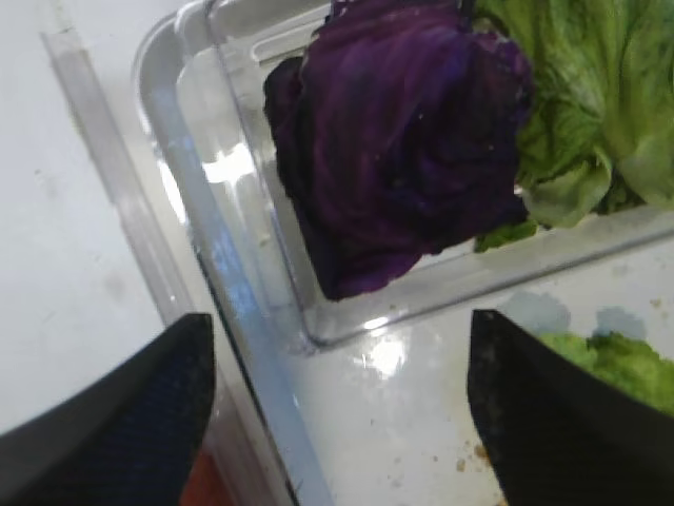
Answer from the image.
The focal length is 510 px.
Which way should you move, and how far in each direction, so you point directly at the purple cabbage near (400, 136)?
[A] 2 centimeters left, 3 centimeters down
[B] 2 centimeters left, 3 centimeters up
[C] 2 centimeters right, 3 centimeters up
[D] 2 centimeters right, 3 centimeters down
C

